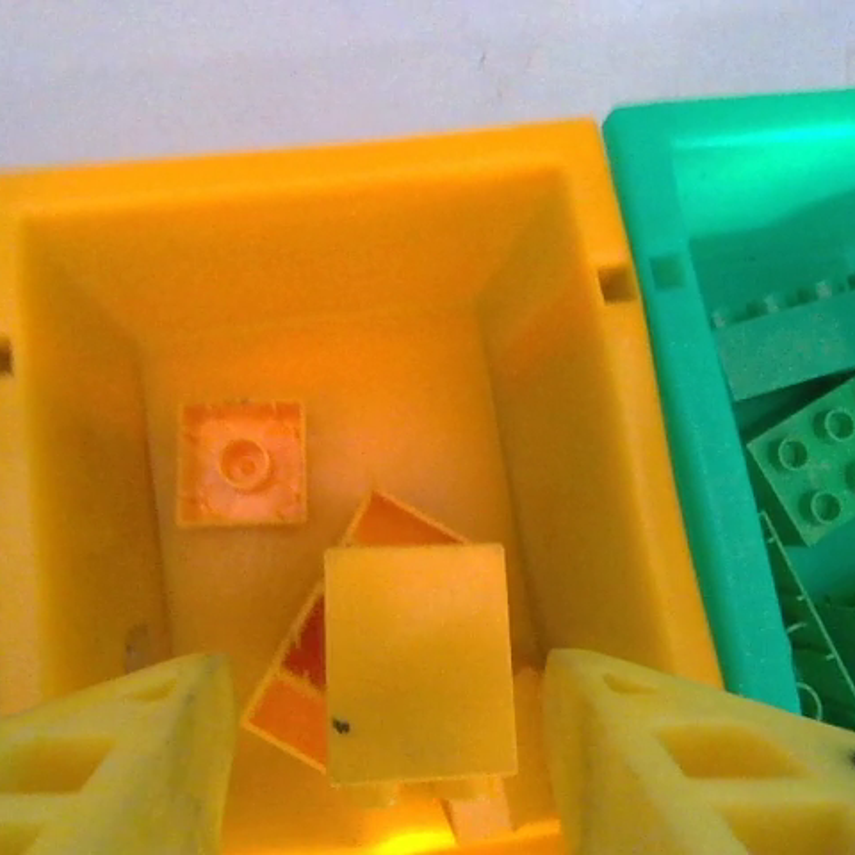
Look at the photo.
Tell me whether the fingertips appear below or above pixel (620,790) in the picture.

above

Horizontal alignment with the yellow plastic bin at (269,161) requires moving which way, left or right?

left

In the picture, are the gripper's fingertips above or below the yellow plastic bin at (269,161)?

below

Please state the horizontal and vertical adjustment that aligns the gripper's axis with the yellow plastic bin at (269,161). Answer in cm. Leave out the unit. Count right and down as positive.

-2, -6

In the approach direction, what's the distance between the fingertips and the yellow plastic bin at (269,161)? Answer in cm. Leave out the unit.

7

